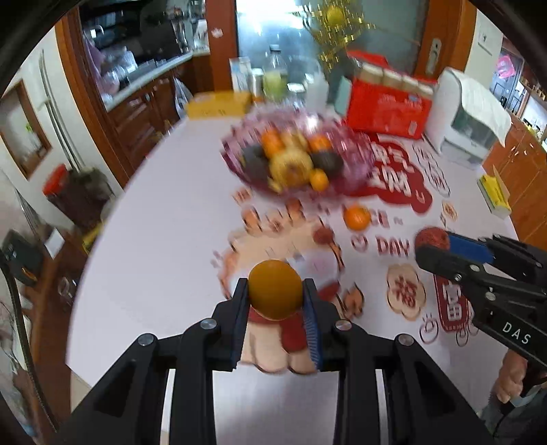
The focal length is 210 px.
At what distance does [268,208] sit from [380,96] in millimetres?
424

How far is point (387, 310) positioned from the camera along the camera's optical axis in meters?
0.261

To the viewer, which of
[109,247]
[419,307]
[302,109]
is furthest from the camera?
[302,109]

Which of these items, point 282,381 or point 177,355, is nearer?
point 177,355

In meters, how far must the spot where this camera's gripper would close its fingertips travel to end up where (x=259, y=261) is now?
0.175

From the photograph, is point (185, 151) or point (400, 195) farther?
point (185, 151)

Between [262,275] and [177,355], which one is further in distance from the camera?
[262,275]

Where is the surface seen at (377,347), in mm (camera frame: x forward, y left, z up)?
(67, -42, -46)

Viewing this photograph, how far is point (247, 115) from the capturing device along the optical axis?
0.542 m

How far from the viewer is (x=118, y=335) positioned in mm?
231

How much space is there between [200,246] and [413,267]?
1.167 feet

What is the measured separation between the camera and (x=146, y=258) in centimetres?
30.2

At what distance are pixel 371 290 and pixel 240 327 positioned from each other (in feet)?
0.833

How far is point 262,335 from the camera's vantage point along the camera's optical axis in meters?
0.248

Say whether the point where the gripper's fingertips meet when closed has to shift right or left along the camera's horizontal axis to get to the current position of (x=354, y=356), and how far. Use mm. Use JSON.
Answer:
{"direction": "right", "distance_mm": 30}

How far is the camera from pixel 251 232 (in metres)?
0.331

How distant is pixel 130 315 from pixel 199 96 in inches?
24.97

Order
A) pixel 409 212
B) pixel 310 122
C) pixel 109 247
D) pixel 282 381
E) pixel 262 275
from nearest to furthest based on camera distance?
pixel 262 275
pixel 282 381
pixel 109 247
pixel 409 212
pixel 310 122

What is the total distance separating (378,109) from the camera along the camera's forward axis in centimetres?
43.8

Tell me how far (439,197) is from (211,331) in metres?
0.546

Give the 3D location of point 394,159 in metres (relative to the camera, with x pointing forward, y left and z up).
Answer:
(0.450, -0.314, 0.188)

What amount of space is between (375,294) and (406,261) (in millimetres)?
90

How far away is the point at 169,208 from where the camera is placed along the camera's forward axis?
0.357 meters

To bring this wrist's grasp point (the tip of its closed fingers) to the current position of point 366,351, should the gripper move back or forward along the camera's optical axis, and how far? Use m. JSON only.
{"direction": "back", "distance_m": 0.067}

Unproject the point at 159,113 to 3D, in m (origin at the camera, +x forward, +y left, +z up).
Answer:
(1.287, 0.890, 0.937)

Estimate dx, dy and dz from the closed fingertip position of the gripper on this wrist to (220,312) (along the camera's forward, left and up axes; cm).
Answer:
(-3.8, 2.4, -0.3)

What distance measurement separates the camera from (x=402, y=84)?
377 millimetres
